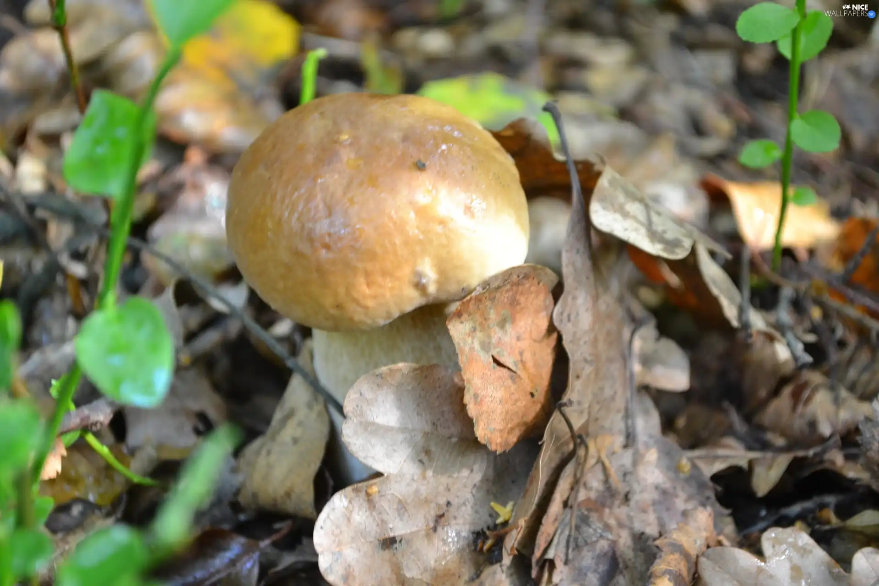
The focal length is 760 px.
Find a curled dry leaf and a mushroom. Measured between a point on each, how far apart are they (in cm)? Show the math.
Curled dry leaf: at (506, 354), depth: about 14.6 cm
Mushroom: at (373, 225), depth: about 13.7 cm
Offset in the image plane: about 3.4 cm
Depth offset = 14.6 - 13.7 = 0.9 cm
Distance = sqrt(offset in the image plane^2 + depth offset^2) = sqrt(3.4^2 + 0.9^2) = 3.5 cm
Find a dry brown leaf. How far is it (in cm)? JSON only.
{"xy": [603, 418], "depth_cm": 16.0}
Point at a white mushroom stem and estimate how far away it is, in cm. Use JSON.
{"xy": [377, 354], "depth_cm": 16.2}
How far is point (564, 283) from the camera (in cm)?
15.7
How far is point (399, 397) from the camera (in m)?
0.146
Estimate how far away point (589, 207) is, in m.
0.159
